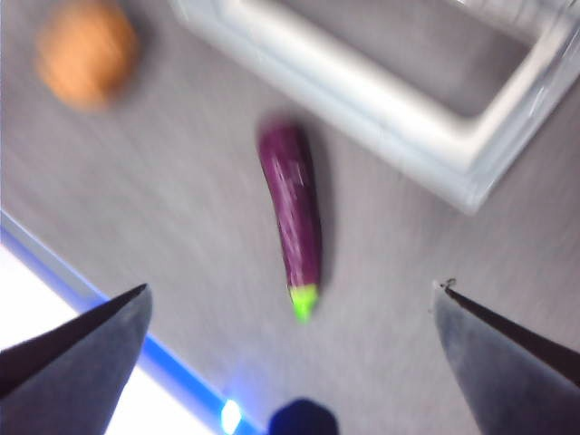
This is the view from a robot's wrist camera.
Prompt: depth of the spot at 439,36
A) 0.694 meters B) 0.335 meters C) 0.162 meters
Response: B

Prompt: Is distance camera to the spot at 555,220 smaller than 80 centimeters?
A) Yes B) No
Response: A

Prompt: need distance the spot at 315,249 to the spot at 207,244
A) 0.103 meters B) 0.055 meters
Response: A

